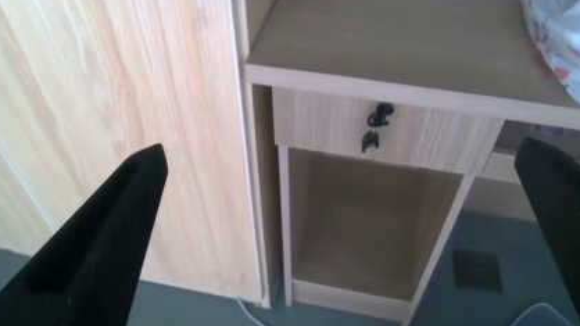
[request] what is distance of the spot at pixel [120, 121] to the camera
I need it in cm. Tell me briefly.
[reply] Roughly 66.7 centimeters.
[request] Relative to the camera, is the spot at pixel [181, 228] nearer than the spot at pixel [337, 199]? Write 1 for yes and 0 for no.
[reply] 1
[request] depth from camera for the spot at pixel [286, 49]
I need it in cm. Answer in a sentence.
[reply] It's about 58.0 centimeters away.
[request] Guess how far the spot at pixel [314, 56] is from the lens. I need it in cm. Tell me briefly.
[reply] 57.0 centimeters from the camera.
[request] How far does the spot at pixel [176, 251] sit from the spot at pixel [496, 292] in cm? Answer in a sentence.
[reply] I get 75.0 centimeters.
[request] For the spot at pixel [496, 292] and the spot at pixel [176, 251], whose distance to the camera is larger? Answer in a sentence.
[reply] I think the spot at pixel [496, 292].
[request] Report the point-to-point distance between the spot at pixel [314, 56] and the spot at pixel [120, 121]. I need it in cm. Answer in a sentence.
[reply] They're about 30.3 centimeters apart.
